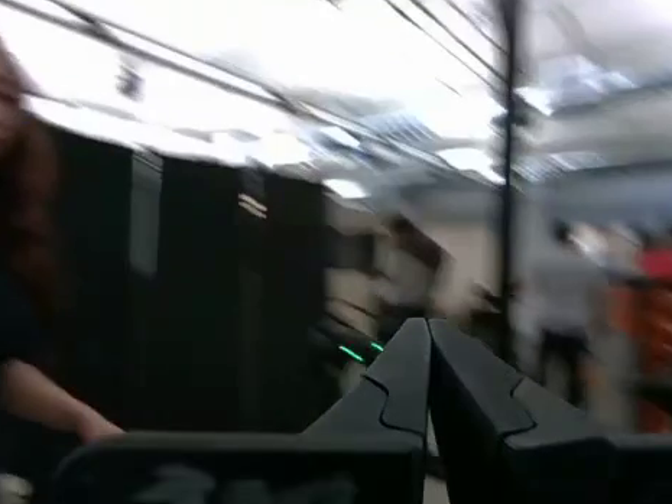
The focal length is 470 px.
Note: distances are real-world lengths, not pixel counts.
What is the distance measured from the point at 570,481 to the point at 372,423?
2.5 centimetres

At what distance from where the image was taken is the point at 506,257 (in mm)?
754

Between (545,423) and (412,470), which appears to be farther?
(545,423)

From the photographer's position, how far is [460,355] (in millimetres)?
81

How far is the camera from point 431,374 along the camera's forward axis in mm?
81

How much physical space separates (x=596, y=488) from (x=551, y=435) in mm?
19

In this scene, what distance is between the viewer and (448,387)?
0.079m

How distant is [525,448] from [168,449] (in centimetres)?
3.8

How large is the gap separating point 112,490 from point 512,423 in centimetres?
4.5

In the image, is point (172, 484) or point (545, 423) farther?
point (545, 423)

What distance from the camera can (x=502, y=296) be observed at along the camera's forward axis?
758mm

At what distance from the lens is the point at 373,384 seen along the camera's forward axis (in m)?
0.071

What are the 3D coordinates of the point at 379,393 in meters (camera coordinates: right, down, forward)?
(0.006, 0.021, 0.068)

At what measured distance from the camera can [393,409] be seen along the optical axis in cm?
6.3

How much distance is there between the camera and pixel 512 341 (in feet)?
2.475

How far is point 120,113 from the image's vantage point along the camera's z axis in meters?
2.542

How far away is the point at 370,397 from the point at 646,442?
3.9 cm

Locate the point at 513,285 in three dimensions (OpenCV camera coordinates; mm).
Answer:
(298, 56, 758)

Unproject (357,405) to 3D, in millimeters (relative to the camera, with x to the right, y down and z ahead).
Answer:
(3, 21, 65)

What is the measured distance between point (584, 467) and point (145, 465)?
36 mm
